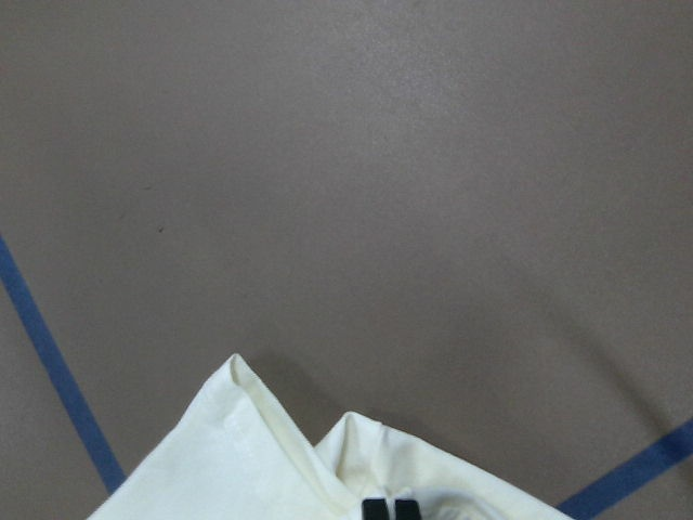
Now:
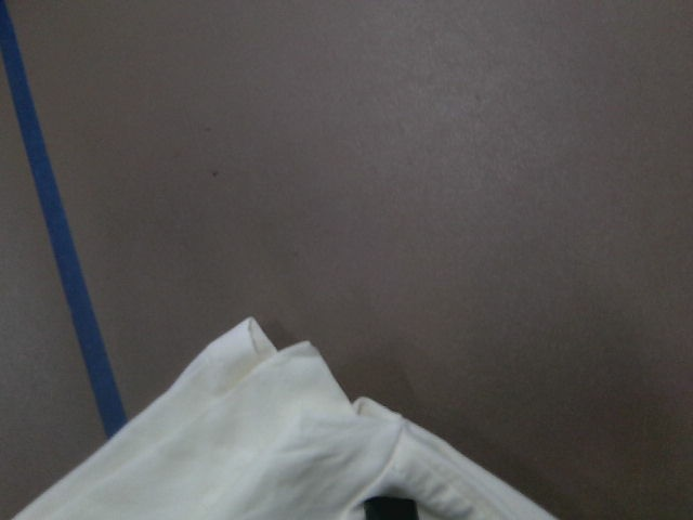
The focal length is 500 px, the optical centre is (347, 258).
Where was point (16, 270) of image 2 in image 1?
out of view
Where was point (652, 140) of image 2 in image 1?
[538, 153]
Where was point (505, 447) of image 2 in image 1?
[442, 432]
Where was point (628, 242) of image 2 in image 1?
[525, 245]
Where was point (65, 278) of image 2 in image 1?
[35, 336]
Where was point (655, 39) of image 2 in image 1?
[534, 59]
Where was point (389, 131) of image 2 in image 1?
[312, 166]
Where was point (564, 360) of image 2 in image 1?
[482, 353]
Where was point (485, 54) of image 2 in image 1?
[389, 85]
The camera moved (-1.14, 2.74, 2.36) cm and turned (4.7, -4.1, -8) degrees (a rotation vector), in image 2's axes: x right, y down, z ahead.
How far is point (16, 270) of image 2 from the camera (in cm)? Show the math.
Match in image 1: out of view, so can't triangulate
Depth by eye ≈ 22.4 cm
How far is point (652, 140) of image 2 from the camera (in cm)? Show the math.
Match in image 1: (538, 153)
Lens distortion: small
With the camera's turn undone = (538, 153) rotated by (-4.7, 4.1, 8) degrees = (588, 223)
Disparity in y = 223 - 140 = 83 px
Pixels from centre = 223 - 258 = -35 px
Depth = (focal length × move down - pixels from centre × move ahead) / disparity = (500 × 2.74 - (-35) × 2.36) / 83 = (1370 - (-82.6)) / 83 = 1452.6 / 83 = 17.5 cm
